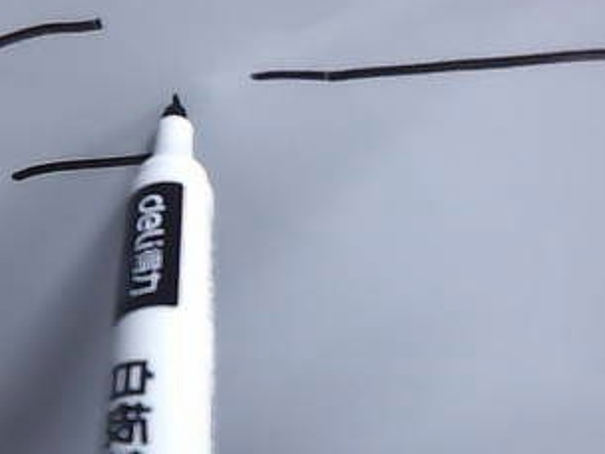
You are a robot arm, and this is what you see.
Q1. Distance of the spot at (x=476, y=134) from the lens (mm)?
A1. 166

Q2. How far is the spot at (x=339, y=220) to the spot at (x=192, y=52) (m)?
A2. 0.044

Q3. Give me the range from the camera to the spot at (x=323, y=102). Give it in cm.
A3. 16.9

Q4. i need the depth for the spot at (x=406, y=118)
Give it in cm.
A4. 16.7

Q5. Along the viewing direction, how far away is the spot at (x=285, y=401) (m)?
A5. 0.216

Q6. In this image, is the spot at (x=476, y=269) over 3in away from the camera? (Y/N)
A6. Y

